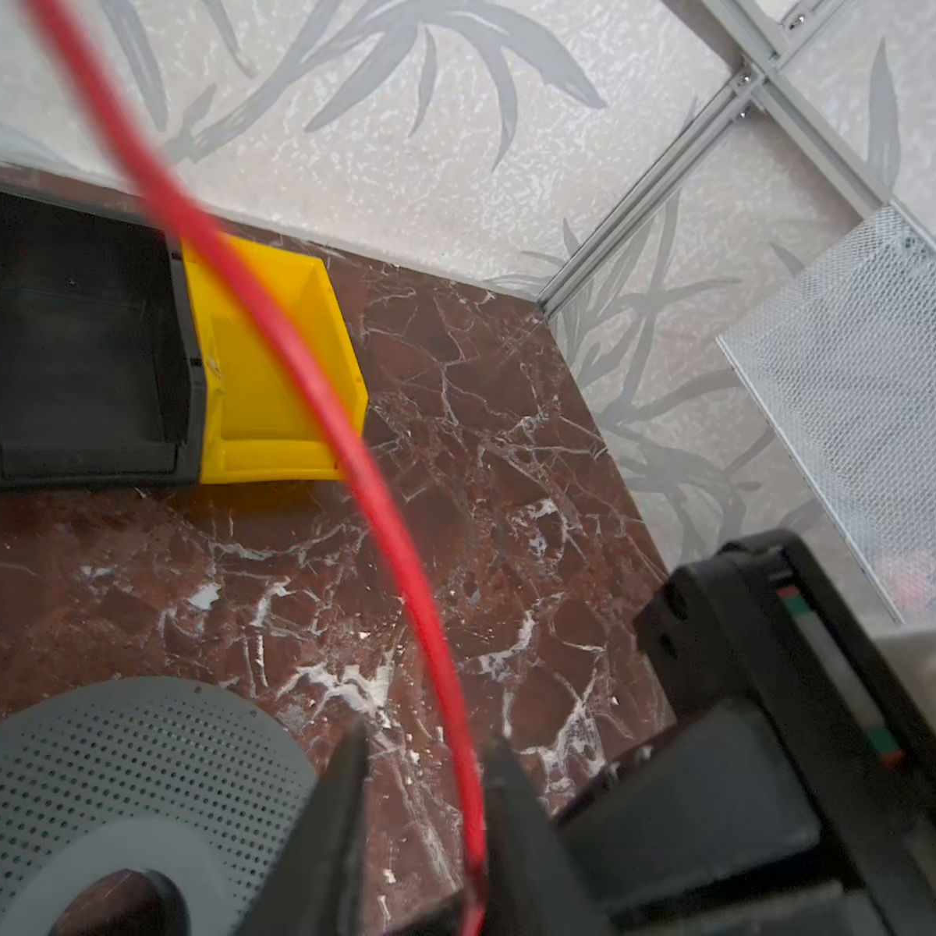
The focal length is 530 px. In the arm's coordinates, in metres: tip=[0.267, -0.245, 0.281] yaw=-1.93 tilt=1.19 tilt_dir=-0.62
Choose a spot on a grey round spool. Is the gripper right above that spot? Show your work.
Grey round spool: pixel (148, 774)
Spot straight below the gripper: (162, 847)
Gap right in the picture ≈ -0.013 m
Gap up in the picture ≈ 0.026 m
Picture right, in the arm's axes = (cos(yaw), sin(yaw)) = (cos(-1.93), sin(-1.93)) = (-0.352, -0.936)
Picture up, in the arm's axes = (-sin(yaw), cos(yaw)) = (0.936, -0.352)
Move = gap right * picture right + gap up * picture up = -0.013 * (-0.352, -0.936) + 0.026 * (0.936, -0.352) = (0.029, 0.003) m
Target = tip + move = (0.267, -0.245) + (0.029, 0.003) = (0.296, -0.242) m
Distance to move = sqrt(0.029^2 + 0.003^2) = 0.029 m
Lined up (within 0.02 m)? 0.029 >= 0.02, so no
